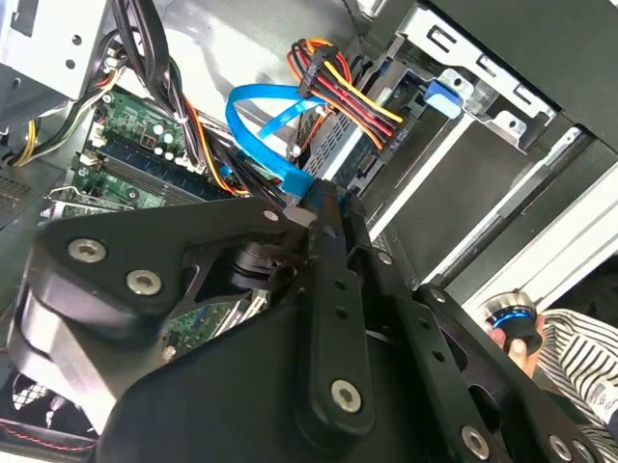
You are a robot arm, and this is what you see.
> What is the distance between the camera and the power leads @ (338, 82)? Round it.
The power leads @ (338, 82) sits about 0.17 m away.
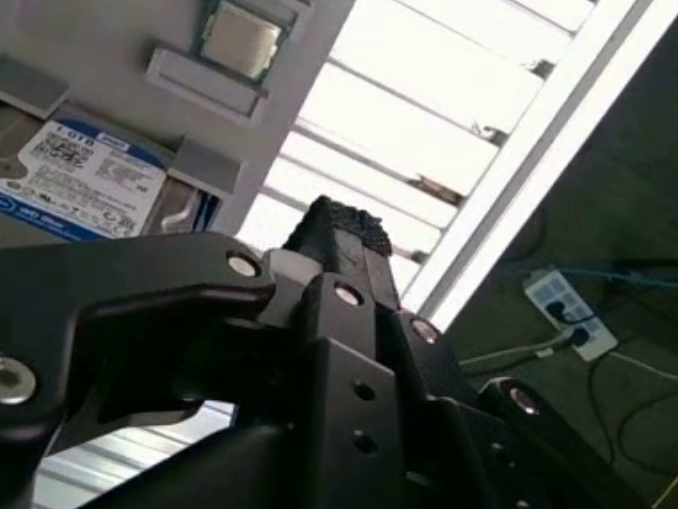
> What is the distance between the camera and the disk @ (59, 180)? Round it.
The disk @ (59, 180) sits about 0.29 m away.
